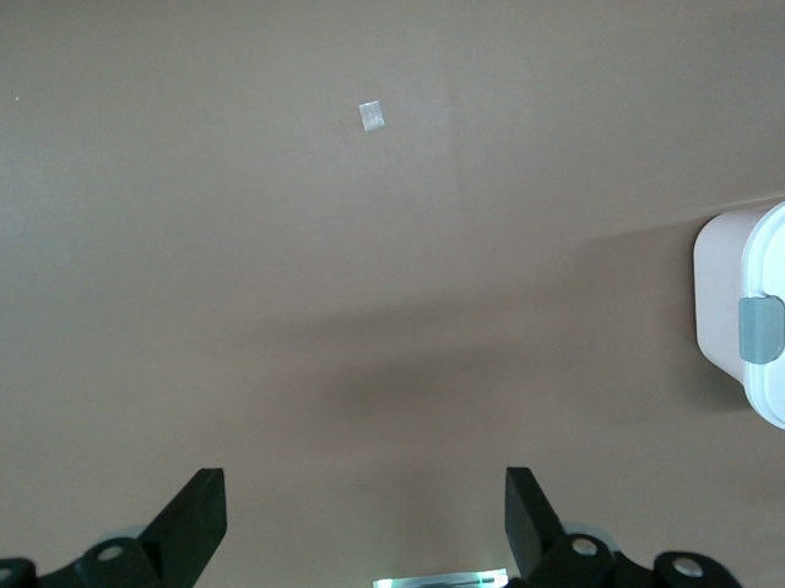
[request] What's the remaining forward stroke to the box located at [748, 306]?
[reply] 28.6cm
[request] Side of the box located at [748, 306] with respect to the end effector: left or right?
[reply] right
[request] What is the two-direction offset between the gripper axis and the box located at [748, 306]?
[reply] right: 34.4cm, up: 3.0cm
